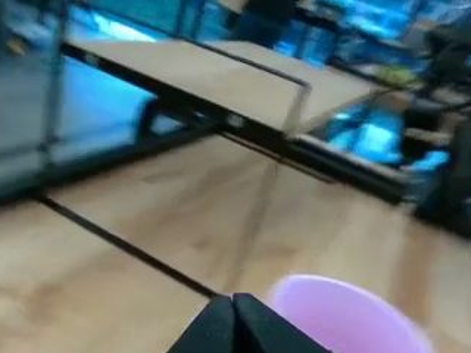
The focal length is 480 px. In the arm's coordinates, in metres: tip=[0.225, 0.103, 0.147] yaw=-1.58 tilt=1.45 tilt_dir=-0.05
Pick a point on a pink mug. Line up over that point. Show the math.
Pink mug: pixel (356, 337)
Where the gripper would land: below the picture
Error right in the picture ≈ 0.124 m
Error up in the picture ≈ 0.137 m
Picture right, in the arm's axes = (cos(yaw), sin(yaw)) = (cos(-1.58), sin(-1.58)) = (-0.009, -1.000)
Picture up, in the arm's axes = (-sin(yaw), cos(yaw)) = (1.000, -0.009)
Move = error right × picture right + error up × picture up = 0.124 × (-0.009, -1.000) + 0.137 × (1.000, -0.009) = (0.136, -0.125) m
New position = tip + move = (0.225, 0.103) + (0.136, -0.125) = (0.361, -0.022) m
Distance to move = √(0.136² + (-0.125)²) = 0.185 m
Already lined up (within 0.02 m)? 0.185 ≥ 0.02, so no
